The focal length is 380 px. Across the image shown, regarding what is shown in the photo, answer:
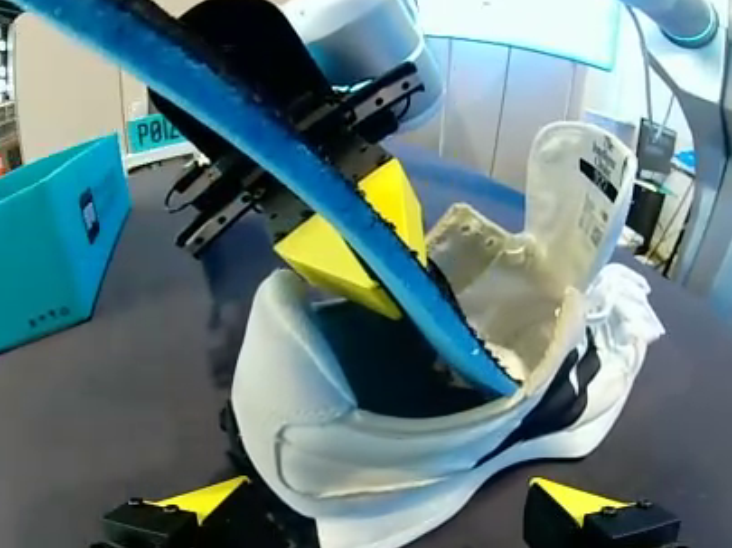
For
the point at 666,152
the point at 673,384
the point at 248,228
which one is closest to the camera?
the point at 673,384

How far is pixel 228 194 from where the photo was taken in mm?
169

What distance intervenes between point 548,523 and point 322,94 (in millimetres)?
188

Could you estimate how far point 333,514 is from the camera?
5.06 inches

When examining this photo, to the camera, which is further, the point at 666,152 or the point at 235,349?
the point at 666,152

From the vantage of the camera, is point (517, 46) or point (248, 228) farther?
point (517, 46)

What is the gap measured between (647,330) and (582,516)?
0.169 meters

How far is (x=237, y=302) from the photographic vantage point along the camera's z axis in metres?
0.318

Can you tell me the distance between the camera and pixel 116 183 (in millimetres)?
484

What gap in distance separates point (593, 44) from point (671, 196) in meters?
1.330

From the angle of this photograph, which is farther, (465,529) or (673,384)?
(673,384)

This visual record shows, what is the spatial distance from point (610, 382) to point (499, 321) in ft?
0.243

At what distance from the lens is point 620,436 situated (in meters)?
0.191

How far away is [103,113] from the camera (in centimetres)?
180.3

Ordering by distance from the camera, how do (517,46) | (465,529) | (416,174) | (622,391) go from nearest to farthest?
(465,529) → (622,391) → (416,174) → (517,46)

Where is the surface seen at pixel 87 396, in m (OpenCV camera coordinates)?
(-0.208, 0.078, 0.216)

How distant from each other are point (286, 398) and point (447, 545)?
11.5 centimetres

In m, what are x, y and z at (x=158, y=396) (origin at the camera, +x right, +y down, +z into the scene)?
(-0.143, 0.077, 0.222)

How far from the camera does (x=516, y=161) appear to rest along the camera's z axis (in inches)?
102.44

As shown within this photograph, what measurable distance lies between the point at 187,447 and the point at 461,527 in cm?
15.9

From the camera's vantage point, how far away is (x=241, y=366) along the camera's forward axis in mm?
115

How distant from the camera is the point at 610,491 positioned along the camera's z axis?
0.158m

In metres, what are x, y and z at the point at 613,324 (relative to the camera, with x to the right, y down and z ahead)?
(0.138, 0.023, 0.181)
